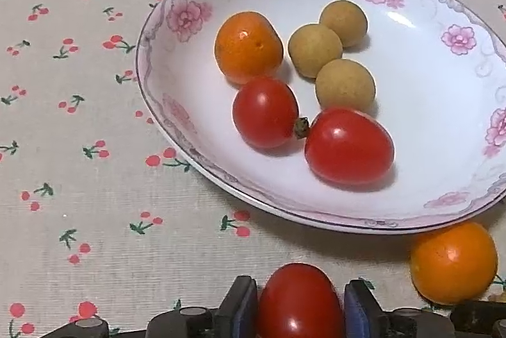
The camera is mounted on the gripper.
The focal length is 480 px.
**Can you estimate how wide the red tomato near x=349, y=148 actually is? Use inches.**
Probably around 1.4 inches.

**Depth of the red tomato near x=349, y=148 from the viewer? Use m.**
Maybe 0.183 metres.

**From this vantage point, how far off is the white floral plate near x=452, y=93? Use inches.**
About 9.6 inches.

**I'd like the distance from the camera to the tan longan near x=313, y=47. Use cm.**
Close to 21.9 centimetres.

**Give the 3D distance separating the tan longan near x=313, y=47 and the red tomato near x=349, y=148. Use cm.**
Close to 6.3 centimetres.

